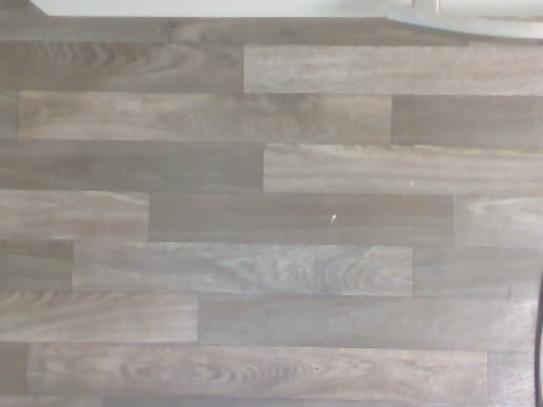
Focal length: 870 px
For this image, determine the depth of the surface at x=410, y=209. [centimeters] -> 112.7 centimeters.
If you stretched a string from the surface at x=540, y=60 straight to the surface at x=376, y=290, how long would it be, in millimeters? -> 370 millimeters.
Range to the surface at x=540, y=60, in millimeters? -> 1120 millimeters.
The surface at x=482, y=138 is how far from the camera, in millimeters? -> 1122 millimeters.
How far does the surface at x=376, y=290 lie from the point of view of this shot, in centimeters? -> 112.7 centimeters.
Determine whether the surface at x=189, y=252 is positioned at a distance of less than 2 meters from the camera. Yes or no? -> Yes.
